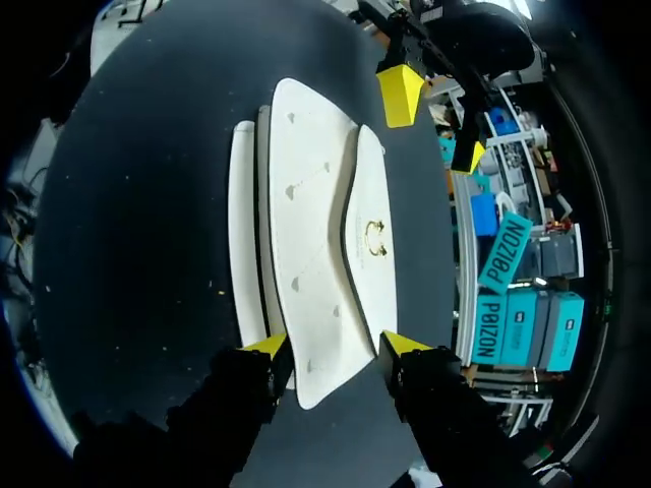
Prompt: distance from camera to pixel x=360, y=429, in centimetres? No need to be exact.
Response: 22 cm

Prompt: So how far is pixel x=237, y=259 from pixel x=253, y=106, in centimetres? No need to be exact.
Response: 14 cm

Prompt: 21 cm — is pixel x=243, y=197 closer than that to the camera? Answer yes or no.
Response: Yes

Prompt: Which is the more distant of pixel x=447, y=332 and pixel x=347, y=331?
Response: Pixel x=447, y=332

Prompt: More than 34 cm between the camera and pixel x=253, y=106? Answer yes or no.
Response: No

